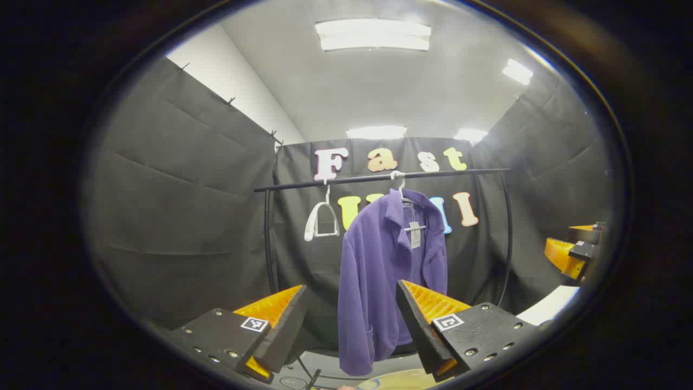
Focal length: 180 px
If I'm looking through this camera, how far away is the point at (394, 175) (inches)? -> 20.4 in, roughly.
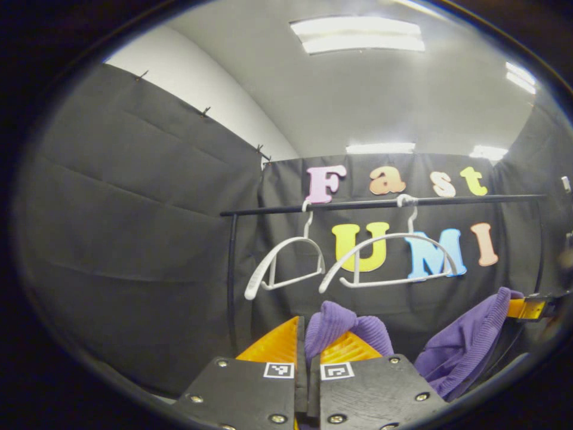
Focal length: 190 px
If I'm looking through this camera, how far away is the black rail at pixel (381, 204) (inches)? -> 15.1 in, roughly.
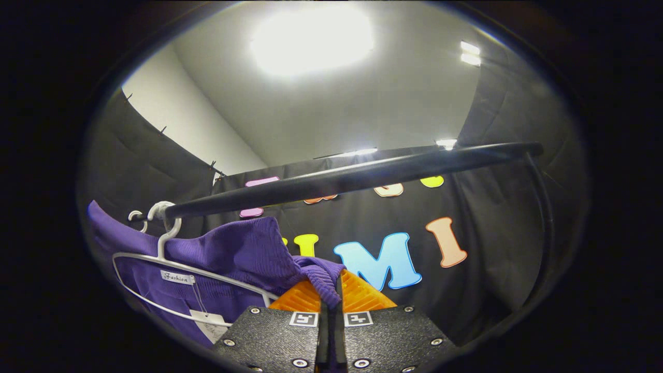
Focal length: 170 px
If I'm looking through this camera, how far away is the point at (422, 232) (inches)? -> 25.0 in, roughly.
